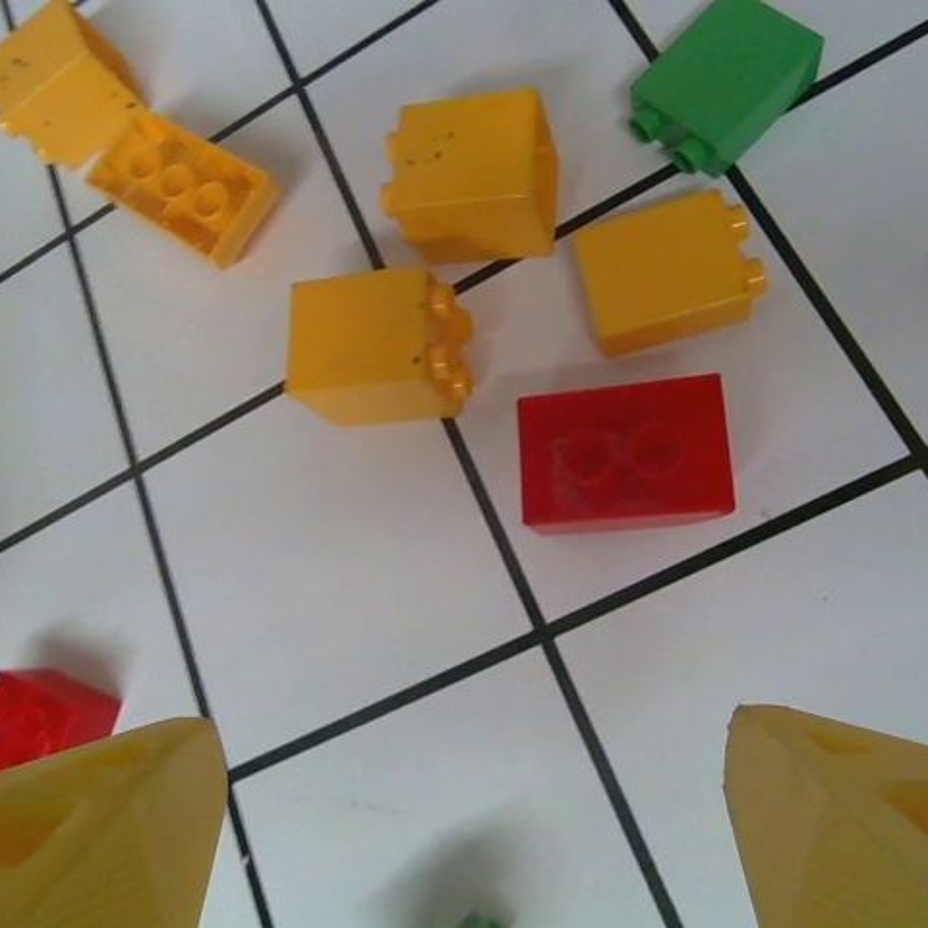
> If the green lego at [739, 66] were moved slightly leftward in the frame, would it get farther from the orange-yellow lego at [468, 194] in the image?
no
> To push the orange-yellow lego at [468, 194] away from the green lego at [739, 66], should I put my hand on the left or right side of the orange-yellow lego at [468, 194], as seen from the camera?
right
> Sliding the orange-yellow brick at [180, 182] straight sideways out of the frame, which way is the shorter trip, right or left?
left
